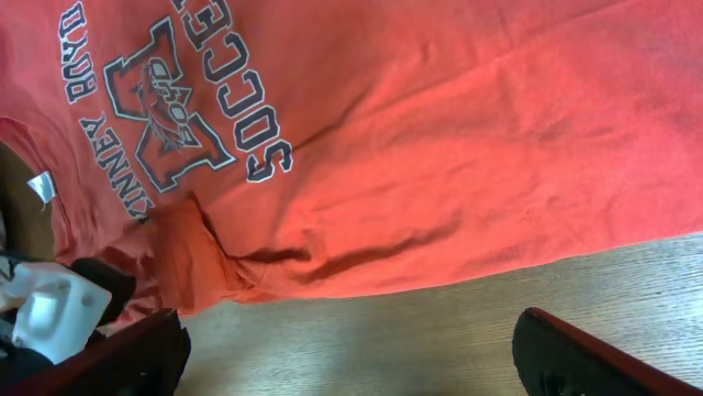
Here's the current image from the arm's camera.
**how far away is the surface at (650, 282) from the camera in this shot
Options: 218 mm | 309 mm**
218 mm

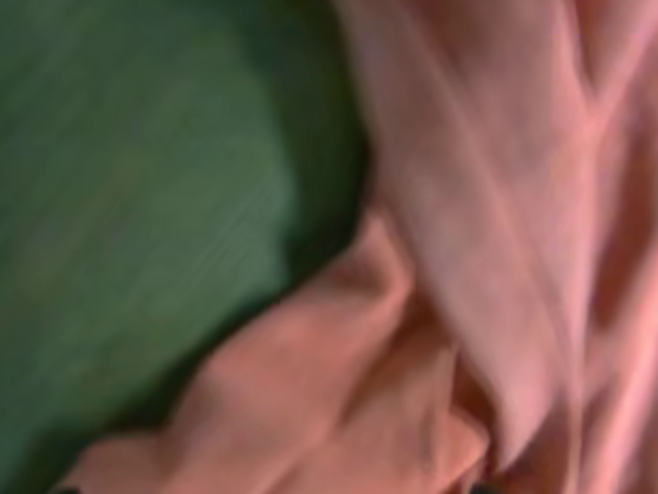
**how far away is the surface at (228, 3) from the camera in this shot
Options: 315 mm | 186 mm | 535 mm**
186 mm

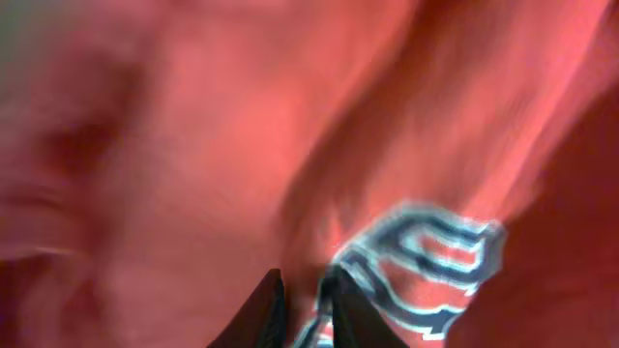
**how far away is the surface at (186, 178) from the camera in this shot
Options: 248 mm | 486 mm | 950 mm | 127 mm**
127 mm

